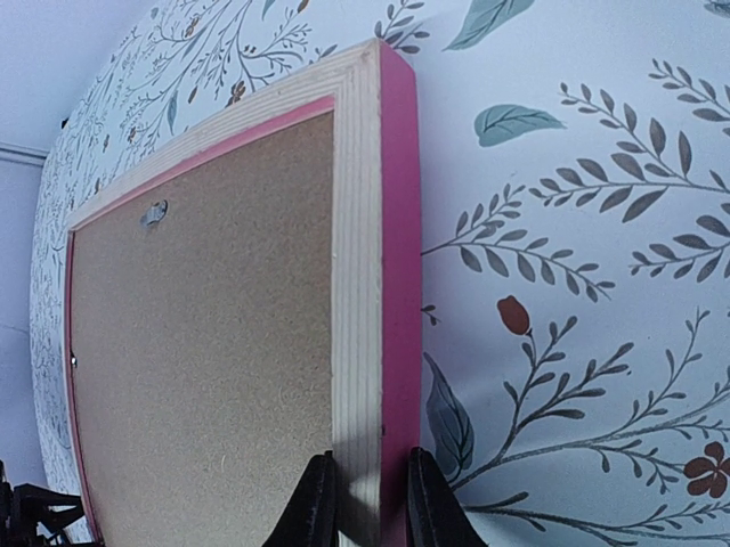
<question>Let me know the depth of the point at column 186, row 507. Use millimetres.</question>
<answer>146 millimetres</answer>
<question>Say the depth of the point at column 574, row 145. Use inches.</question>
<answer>3.2 inches</answer>
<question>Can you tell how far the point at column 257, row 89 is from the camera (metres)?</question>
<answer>0.150 metres</answer>
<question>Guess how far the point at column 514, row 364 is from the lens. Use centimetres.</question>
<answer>8.6 centimetres</answer>
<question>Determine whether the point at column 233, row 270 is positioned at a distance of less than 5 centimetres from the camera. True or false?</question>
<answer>False</answer>
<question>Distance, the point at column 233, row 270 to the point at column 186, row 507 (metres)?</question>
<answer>0.119 metres</answer>
